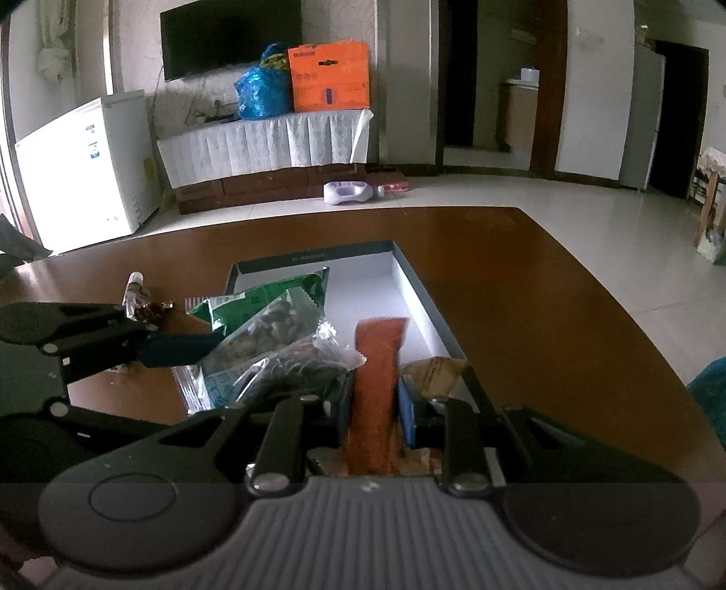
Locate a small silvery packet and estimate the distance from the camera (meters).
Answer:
[134, 291], 0.339 meters

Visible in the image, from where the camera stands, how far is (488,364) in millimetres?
277

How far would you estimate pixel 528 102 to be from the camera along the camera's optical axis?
95.43 inches

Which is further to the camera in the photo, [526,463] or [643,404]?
[643,404]

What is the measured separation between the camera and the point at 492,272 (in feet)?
1.27

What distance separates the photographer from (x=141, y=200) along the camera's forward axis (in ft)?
5.62

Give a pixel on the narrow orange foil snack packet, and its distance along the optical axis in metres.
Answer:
(377, 386), 0.131 metres

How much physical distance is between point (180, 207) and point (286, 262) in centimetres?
189.0

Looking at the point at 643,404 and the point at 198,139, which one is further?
the point at 198,139

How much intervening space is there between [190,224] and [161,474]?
195.5 centimetres

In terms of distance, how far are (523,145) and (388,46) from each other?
5.590 ft

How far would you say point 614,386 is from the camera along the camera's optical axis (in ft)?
0.79

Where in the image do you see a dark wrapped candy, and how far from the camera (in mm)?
[157,311], 323 mm

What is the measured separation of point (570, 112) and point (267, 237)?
265.7 cm

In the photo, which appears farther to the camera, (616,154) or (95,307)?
(616,154)

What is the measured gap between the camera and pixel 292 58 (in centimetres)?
136.7

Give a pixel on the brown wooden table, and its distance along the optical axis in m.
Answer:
(545, 318), 0.320 m

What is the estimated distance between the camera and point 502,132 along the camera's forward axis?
3030mm

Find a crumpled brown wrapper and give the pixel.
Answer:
[436,370]

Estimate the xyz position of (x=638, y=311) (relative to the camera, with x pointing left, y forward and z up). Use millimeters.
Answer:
(-1113, 1050, -40)

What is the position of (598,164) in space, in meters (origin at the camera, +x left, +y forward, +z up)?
(-1.996, 2.220, 1.191)

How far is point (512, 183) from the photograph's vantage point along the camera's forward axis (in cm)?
215.8
